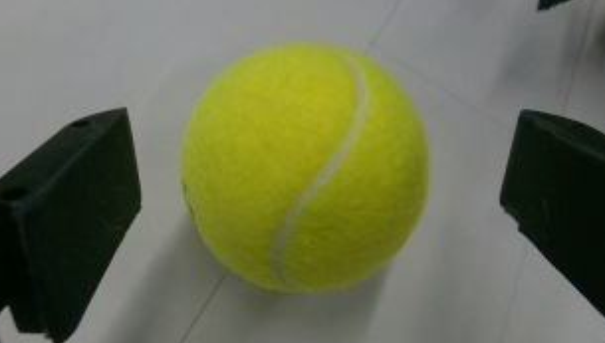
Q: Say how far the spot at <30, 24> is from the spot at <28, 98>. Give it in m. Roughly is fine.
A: 0.03 m
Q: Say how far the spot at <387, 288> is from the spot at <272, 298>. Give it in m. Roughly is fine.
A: 0.04 m
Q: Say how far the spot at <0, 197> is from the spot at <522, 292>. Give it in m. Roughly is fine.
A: 0.16 m
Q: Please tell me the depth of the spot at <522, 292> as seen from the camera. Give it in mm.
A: 159 mm
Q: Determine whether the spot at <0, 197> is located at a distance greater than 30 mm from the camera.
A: Yes
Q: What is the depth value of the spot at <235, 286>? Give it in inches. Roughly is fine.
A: 5 in
